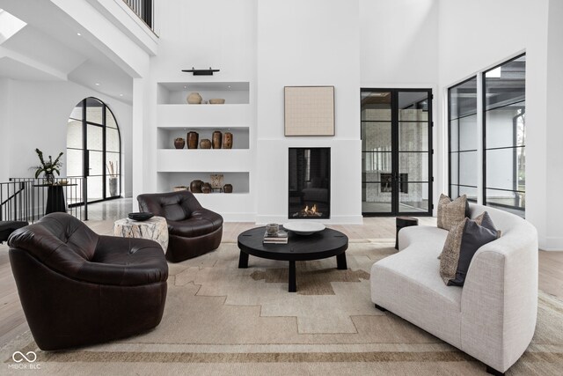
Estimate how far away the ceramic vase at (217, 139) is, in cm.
644.1
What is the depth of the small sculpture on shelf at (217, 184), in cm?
659.8
